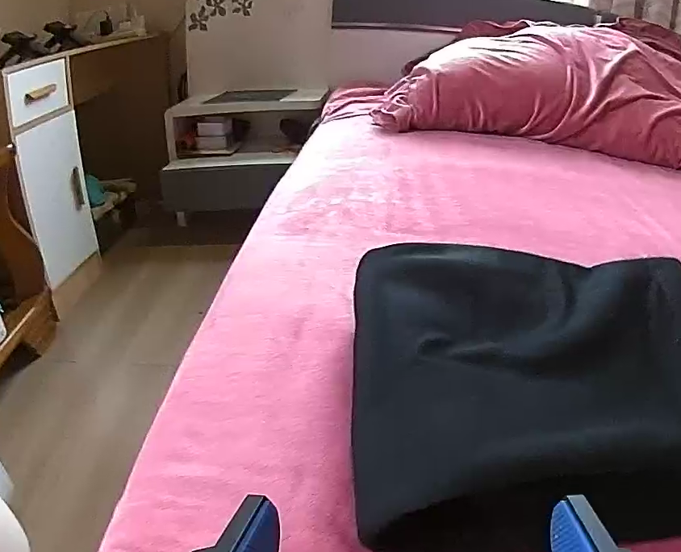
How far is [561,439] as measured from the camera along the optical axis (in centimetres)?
21.1

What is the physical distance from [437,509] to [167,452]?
18.6cm

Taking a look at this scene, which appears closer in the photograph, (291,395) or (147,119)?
(291,395)

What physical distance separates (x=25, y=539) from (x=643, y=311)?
827 mm

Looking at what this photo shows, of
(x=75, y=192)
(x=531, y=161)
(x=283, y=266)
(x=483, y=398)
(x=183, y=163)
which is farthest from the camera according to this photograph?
(x=183, y=163)

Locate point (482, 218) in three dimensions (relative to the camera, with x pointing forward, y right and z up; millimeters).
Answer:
(614, 178, 76)

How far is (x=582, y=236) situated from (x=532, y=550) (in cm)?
46.1

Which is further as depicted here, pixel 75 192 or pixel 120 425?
pixel 75 192

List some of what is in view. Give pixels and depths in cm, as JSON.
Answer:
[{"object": "rumpled red duvet", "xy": [627, 119], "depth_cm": 96.1}]

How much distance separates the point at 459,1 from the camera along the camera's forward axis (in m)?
1.489

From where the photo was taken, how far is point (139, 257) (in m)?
1.577

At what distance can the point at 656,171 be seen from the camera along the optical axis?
947 mm

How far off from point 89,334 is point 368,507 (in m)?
1.211

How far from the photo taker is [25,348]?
3.770 ft

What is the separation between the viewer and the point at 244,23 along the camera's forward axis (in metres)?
1.615

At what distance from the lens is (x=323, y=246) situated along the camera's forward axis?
55.3 centimetres

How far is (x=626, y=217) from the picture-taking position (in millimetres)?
655

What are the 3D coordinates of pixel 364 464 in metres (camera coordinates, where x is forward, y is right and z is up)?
(0.237, 0.011, -0.094)
